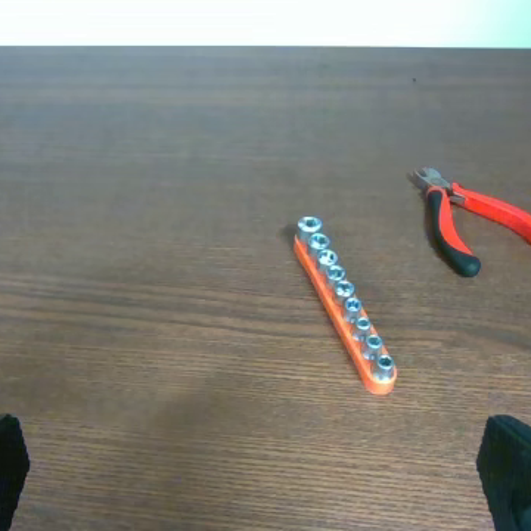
Operator: how far is the orange socket rail away from the gripper tips
Use millimeters.
Robot: 165 millimeters.
